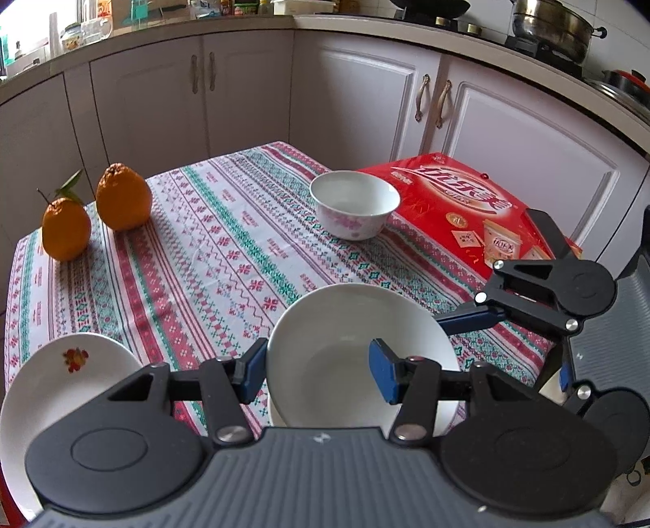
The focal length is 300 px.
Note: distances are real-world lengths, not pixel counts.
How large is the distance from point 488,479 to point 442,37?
0.806 m

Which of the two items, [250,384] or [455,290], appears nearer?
[250,384]

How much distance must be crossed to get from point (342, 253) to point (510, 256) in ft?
0.913

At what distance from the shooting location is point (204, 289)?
0.297 meters

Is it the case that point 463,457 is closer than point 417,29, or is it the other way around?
point 463,457

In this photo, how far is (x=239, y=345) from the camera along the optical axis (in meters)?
0.258

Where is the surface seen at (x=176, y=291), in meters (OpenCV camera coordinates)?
(-0.152, 0.020, 0.291)

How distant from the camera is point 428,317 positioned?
6.80 inches

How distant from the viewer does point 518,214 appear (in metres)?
0.501

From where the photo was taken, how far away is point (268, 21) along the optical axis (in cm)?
76.0

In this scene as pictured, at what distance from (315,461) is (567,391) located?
134mm

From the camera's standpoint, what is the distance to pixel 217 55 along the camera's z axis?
77.4 centimetres

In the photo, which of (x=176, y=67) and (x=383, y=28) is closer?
(x=383, y=28)

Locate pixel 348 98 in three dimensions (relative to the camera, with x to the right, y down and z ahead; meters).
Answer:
(0.087, -0.580, 0.882)

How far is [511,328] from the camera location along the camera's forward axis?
0.291 metres

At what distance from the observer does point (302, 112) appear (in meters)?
1.083

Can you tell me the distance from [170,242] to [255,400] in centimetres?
22.7

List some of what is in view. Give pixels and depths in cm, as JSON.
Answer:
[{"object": "red carton", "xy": [467, 207], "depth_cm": 48.5}, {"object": "plain white bowl", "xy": [358, 345], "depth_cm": 18.0}]
